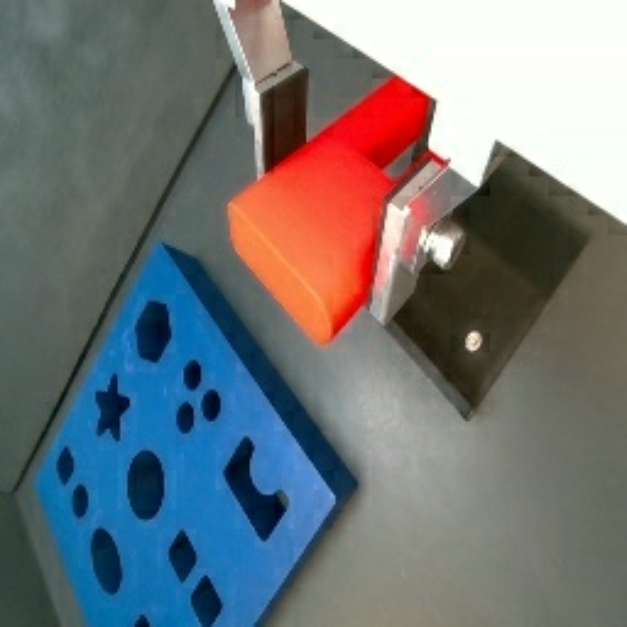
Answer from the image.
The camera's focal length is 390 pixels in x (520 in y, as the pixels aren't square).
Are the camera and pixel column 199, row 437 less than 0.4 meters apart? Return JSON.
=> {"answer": true}
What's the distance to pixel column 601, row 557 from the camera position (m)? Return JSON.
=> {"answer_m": 0.230}
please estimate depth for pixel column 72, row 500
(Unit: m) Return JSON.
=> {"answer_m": 0.354}
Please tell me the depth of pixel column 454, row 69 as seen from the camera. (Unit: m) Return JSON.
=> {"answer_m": 0.072}
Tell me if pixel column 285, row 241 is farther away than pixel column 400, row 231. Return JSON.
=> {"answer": true}
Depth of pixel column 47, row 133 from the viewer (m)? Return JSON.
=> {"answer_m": 0.364}
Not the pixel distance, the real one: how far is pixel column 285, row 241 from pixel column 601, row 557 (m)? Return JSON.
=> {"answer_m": 0.246}
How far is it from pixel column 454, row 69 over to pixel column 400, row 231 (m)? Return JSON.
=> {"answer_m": 0.042}
